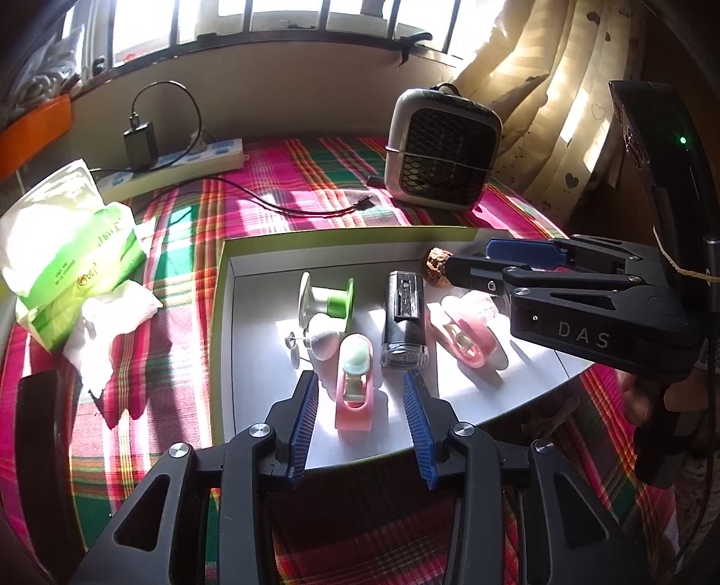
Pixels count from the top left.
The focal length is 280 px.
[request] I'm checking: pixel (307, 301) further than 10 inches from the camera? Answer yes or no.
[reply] No
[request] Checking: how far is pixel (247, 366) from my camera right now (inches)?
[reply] 5.8 inches
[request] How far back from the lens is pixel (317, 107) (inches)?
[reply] 16.9 inches
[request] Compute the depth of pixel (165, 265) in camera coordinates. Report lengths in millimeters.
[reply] 191 millimeters
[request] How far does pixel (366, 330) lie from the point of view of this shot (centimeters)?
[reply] 17.6 centimeters
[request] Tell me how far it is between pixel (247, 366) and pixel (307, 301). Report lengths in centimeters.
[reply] 5.2 centimeters
